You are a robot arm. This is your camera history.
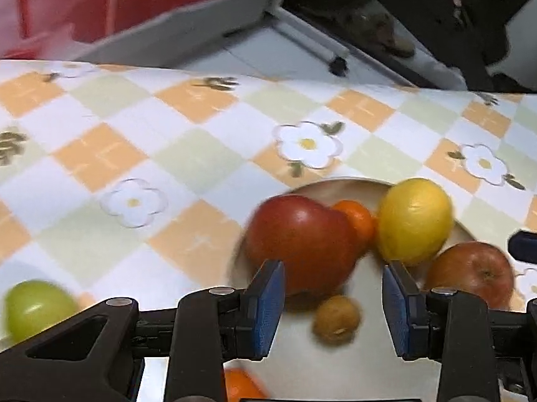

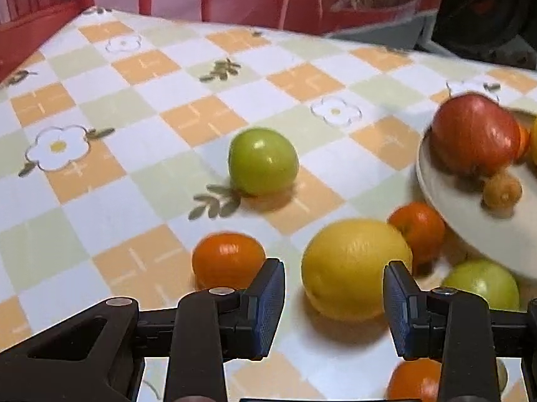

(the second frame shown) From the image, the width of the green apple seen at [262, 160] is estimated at 4.7 centimeters.
